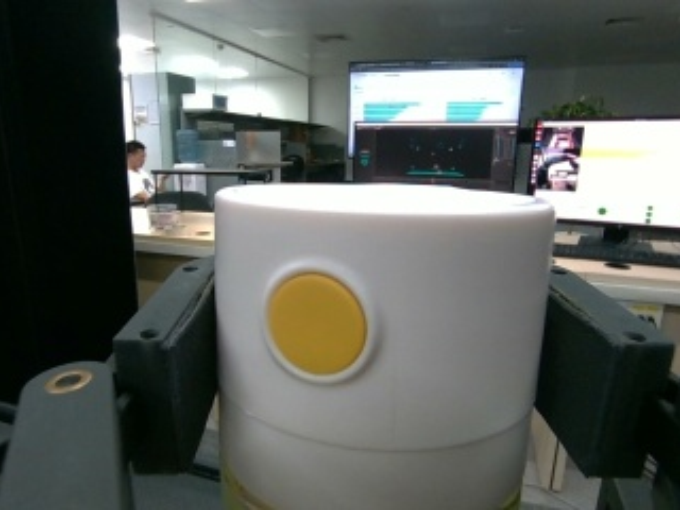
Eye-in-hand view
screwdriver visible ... Nope.
camera depth of the spot at pixel (474, 355) (inches) ... 2.6
camera-to-spot at pixel (664, 90) distance (inches) ... 199.9
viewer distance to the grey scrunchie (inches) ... Not in the image.
plain yellow disc (x, y) ... (317, 324)
